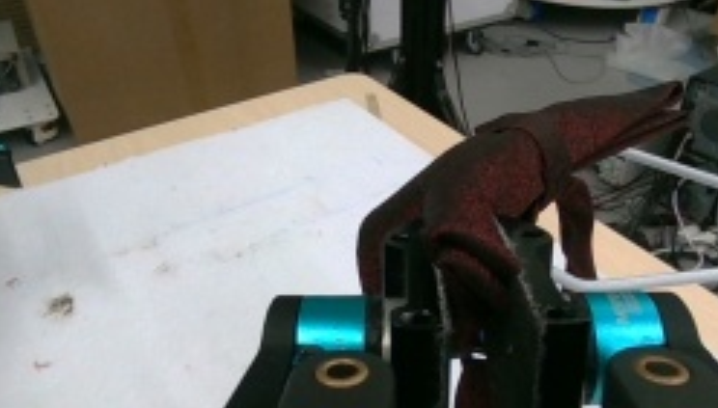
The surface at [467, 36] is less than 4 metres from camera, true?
Yes.
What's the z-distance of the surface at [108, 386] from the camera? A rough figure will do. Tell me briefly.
Roughly 0.4 metres from the viewpoint.
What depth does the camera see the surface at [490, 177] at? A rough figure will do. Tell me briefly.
Depth: 0.1 metres.
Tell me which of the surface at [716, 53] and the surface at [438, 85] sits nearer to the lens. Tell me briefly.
Should be the surface at [438, 85].
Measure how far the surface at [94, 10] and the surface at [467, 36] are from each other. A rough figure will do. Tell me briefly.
Around 1.5 metres.
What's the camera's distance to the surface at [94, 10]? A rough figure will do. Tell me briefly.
The camera is 1.9 metres from the surface at [94, 10].
